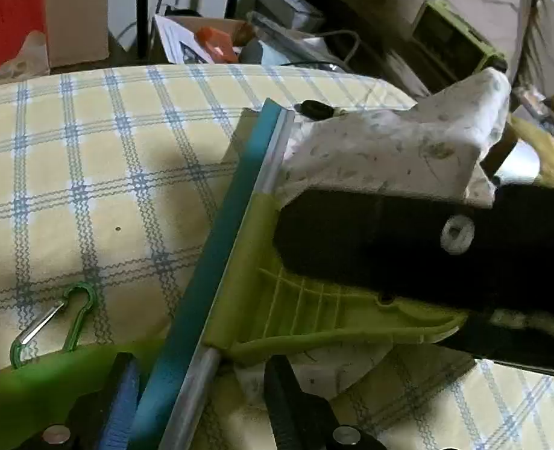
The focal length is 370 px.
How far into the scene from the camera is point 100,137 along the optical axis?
0.184 meters

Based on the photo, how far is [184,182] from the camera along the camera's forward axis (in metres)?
0.182

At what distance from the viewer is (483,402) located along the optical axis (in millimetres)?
170

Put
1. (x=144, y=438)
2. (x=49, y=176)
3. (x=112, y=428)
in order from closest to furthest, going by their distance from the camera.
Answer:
1. (x=112, y=428)
2. (x=144, y=438)
3. (x=49, y=176)

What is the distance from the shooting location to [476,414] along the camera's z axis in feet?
0.536

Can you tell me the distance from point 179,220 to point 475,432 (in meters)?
0.193

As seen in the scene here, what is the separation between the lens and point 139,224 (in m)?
0.160

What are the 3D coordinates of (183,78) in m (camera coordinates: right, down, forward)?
(-0.059, -0.103, 0.235)

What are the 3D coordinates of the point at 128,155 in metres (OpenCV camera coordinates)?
(-0.077, -0.039, 0.182)

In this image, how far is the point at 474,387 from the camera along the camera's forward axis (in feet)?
0.566

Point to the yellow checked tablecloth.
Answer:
[59,196]

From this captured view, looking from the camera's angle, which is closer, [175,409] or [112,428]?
[112,428]

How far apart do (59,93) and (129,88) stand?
1.79 inches

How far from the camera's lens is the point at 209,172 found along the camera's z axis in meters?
0.191

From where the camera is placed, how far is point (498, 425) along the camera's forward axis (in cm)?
16.4

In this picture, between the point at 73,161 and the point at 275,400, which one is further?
the point at 73,161

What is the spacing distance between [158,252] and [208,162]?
0.062 m
